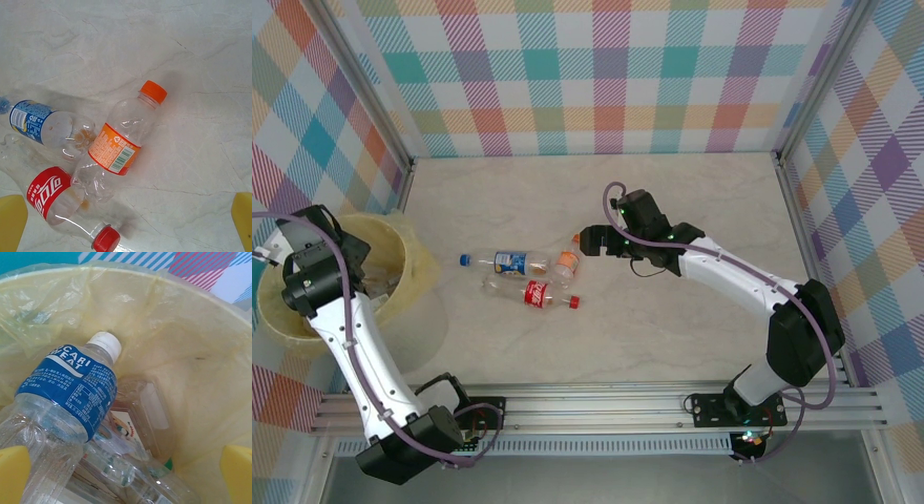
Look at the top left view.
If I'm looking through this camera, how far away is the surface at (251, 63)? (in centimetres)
23.4 cm

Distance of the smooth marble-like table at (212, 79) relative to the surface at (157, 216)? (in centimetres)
17.9 cm

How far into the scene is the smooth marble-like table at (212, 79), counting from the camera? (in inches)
9.9 in

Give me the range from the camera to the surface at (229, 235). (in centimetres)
21.1 cm

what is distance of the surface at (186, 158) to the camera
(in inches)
9.6 in

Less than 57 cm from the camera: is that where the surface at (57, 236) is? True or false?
True

